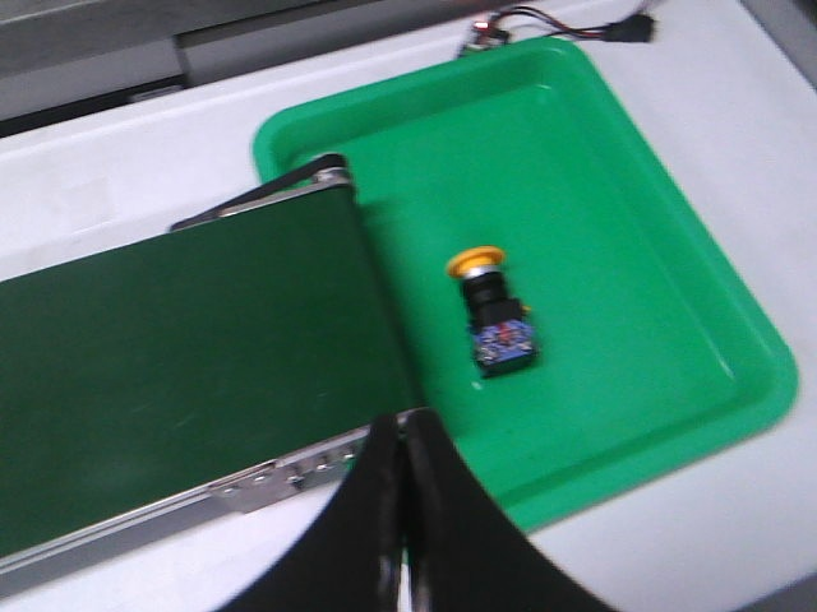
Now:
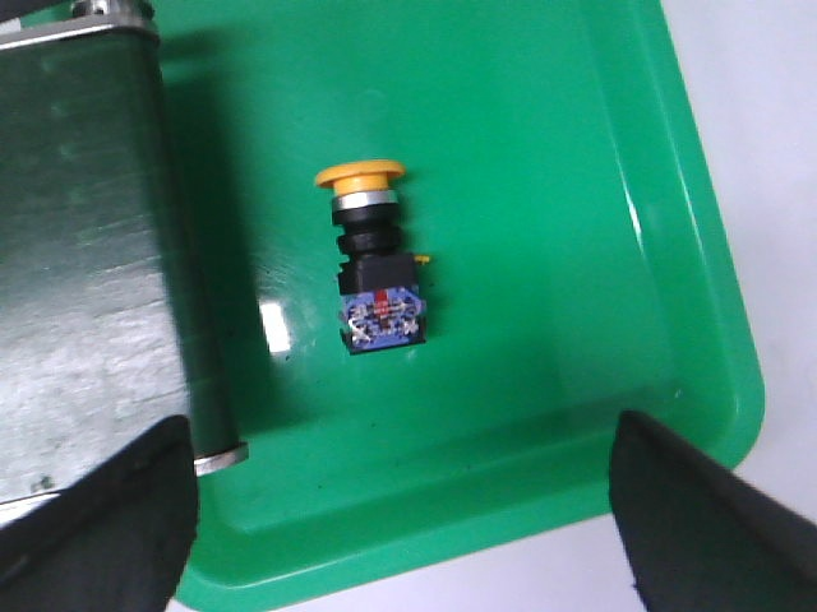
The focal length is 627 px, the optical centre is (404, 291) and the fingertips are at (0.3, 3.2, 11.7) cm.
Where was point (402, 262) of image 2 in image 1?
[512, 305]
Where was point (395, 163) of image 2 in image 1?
[496, 247]
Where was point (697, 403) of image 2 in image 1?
[749, 377]
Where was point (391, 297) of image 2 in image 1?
[509, 326]
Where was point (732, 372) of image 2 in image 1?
[769, 352]
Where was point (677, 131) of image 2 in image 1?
[681, 213]
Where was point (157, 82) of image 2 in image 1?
[356, 213]
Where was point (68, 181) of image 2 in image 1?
[319, 263]
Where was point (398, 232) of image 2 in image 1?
[506, 291]
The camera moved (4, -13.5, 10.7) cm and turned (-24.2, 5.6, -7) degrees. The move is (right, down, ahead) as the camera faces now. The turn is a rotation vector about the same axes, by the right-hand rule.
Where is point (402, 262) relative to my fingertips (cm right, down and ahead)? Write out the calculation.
Match in image 1: (512, 305)
Lens distortion: small
Corrected for the turn = (512, 305) rotated by (24.2, -5.6, 7) degrees = (470, 39)
Parallax in y = 39 - 262 = -223 px
Pixels from centre = 39 - 291 = -252 px
Depth = (focal length * move down - pixels from centre * move ahead) / parallax = (627 * (-13.5) - (-252) * 10.7) / (-223) = (-8464.5 - (-2696.4)) / (-223) = -5768.1 / (-223) = 25.9 cm
Right of the camera = (x - centre x) * depth / focal length = (402 - 404) * 25.9 / 627 = -0.1 cm
Down from the camera = (y - centre y) * depth / focal length = (262 - 291) * 25.9 / 627 = -1.2 cm
From the fingertips = (right, down, depth) - fingertips = (-0.1, -1.2, 25.9) - (0.3, 3.2, 11.7) = (-0.4, -4.4, 14.2) cm
If I closed now, would that point be between the fingertips? no
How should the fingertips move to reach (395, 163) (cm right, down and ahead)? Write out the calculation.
Match in image 1: (496, 247)
Lens distortion: small
Corrected for the turn = (496, 247) rotated by (24.2, -5.6, 7) degrees = (464, -33)
Parallax in y = -33 - 163 = -196 px
Pixels from centre = -33 - 291 = -324 px
Depth = (focal length * move down - pixels from centre * move ahead) / parallax = (627 * (-13.5) - (-324) * 10.7) / (-196) = (-8464.5 - (-3466.8)) / (-196) = -4997.7 / (-196) = 25.5 cm
Right of the camera = (x - centre x) * depth / focal length = (395 - 404) * 25.5 / 627 = -0.4 cm
Down from the camera = (y - centre y) * depth / focal length = (163 - 291) * 25.5 / 627 = -5.2 cm
From the fingertips = (right, down, depth) - fingertips = (-0.4, -5.2, 25.5) - (0.3, 3.2, 11.7) = (-0.7, -8.4, 13.8) cm
If I closed now, would that point be between the fingertips? no
